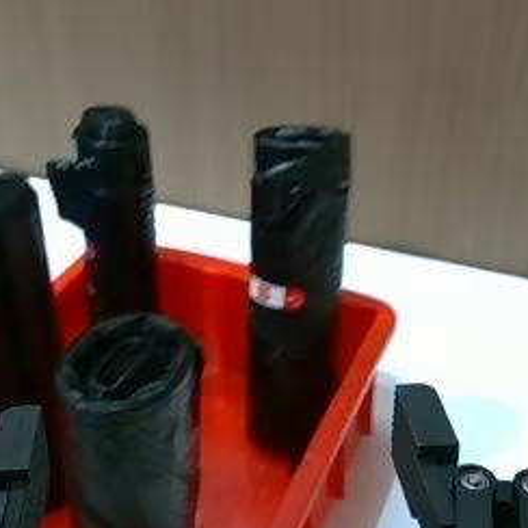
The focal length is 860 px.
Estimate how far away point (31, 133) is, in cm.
72.0
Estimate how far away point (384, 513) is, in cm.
40.5
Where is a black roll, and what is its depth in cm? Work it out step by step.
Pixel: (128, 379)
Edge pixels: (67, 473), (198, 461)
Size in the image = sqrt((198 - 67)^2 + (473 - 461)^2) = 132 px
Physical size ≈ 4.1 cm
Depth = focal length * physical size / size in the image = 860 * 4.1 / 132 = 26.7 cm
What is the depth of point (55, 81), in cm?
68.5
